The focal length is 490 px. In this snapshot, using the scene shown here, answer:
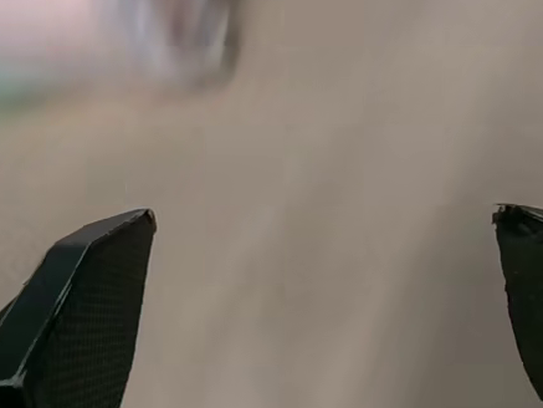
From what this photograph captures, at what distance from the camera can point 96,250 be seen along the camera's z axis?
0.244 ft

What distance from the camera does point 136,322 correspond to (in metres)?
0.090

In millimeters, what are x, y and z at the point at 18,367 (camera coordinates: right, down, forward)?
(-29, 19, 57)

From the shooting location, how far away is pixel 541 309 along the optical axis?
0.082m

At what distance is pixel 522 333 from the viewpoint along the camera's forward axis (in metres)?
0.088

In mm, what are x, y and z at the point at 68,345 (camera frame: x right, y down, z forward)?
(-26, 18, 64)

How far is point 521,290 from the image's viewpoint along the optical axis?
0.291ft

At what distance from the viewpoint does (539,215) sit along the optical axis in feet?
0.277

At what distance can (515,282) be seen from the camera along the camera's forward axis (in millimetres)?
92

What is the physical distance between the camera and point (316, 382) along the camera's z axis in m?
0.155

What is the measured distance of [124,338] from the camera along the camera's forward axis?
0.274 feet
